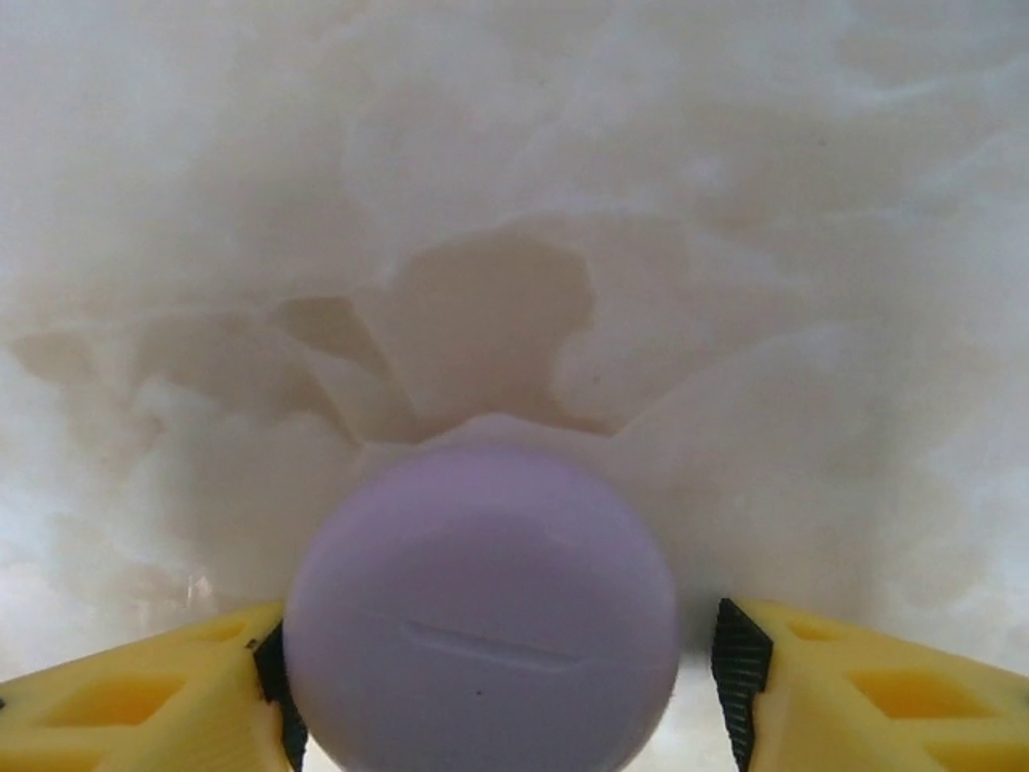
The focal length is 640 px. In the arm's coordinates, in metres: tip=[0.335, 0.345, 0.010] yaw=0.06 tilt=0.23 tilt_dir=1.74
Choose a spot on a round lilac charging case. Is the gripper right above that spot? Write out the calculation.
Round lilac charging case: pixel (483, 611)
Going straight down, the gripper lands at: (519, 631)
Gap right in the picture ≈ -0.004 m
Gap up in the picture ≈ 0.014 m
Picture right, in the arm's axes = (cos(yaw), sin(yaw)) = (cos(0.06), sin(0.06)) = (0.998, 0.060)
Picture up, in the arm's axes = (-sin(yaw), cos(yaw)) = (-0.060, 0.998)
Move = gap right × picture right + gap up × picture up = -0.004 × (0.998, 0.060) + 0.014 × (-0.060, 0.998) = (-0.005, 0.014) m
New position = tip + move = (0.335, 0.345) + (-0.005, 0.014) = (0.330, 0.359) m
Distance to move = √((-0.005)² + 0.014²) = 0.015 m
Lined up (within 0.02 m)? 0.015 < 0.02, so yes
